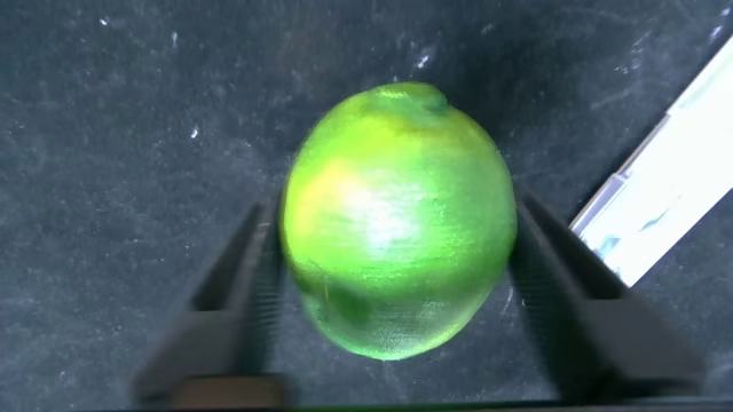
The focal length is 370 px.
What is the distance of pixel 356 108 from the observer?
0.087 metres

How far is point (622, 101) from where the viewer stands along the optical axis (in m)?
0.132

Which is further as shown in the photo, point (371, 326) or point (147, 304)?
point (147, 304)

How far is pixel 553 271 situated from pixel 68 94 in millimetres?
145

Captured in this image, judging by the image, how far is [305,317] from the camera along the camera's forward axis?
163 mm

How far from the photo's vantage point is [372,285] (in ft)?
0.269

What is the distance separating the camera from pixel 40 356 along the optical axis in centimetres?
15.5

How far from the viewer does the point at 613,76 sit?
0.419ft

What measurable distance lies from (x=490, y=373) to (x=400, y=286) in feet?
0.476

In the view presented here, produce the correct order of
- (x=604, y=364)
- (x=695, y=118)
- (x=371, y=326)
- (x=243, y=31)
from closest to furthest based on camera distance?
(x=604, y=364) < (x=371, y=326) < (x=243, y=31) < (x=695, y=118)

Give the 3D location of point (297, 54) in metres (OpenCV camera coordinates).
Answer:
(-0.019, -0.047, 0.114)

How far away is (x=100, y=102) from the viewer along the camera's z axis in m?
0.114

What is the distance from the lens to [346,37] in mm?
114

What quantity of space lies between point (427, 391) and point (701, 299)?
0.146 m

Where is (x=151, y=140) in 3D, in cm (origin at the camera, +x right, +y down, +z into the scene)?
(-6.8, -2.1, 12.2)

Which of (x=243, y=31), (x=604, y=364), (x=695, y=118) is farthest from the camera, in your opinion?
(x=695, y=118)

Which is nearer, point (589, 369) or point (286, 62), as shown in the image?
point (589, 369)

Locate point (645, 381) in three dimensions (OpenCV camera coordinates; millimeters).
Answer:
(48, 30, 62)

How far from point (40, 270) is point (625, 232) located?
22.8 centimetres

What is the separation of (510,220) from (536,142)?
0.059 m

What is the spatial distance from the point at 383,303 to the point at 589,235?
108 millimetres

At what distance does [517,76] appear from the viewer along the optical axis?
12.5 cm

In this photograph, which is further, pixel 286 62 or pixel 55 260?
pixel 55 260
